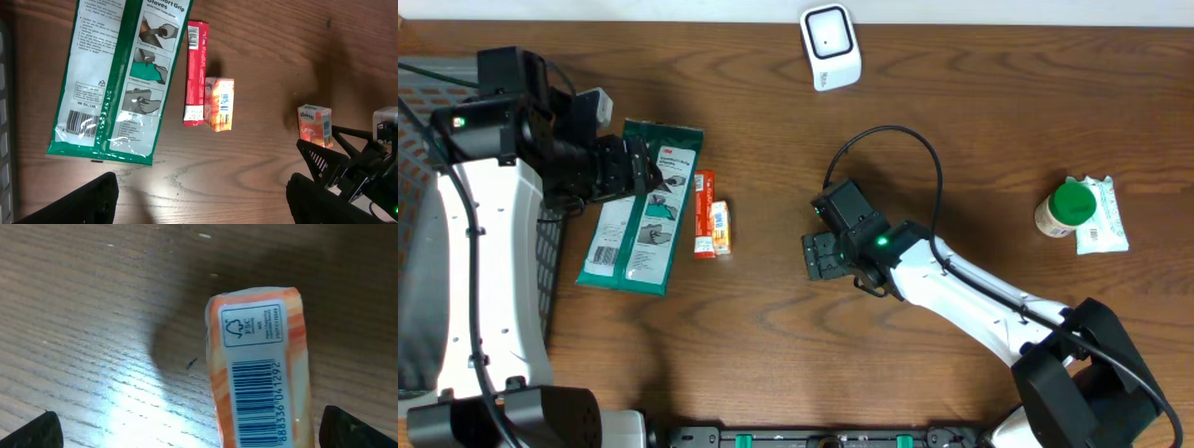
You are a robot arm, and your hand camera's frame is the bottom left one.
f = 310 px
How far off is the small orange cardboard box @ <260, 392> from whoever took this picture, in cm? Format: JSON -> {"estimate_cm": 8.7}
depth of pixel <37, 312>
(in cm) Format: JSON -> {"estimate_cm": 14.8}
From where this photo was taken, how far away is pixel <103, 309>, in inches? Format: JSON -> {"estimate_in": 5.7}
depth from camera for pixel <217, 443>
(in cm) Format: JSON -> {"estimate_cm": 14.6}
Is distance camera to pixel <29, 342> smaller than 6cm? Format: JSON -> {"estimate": false}
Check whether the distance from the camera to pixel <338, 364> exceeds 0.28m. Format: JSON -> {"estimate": false}
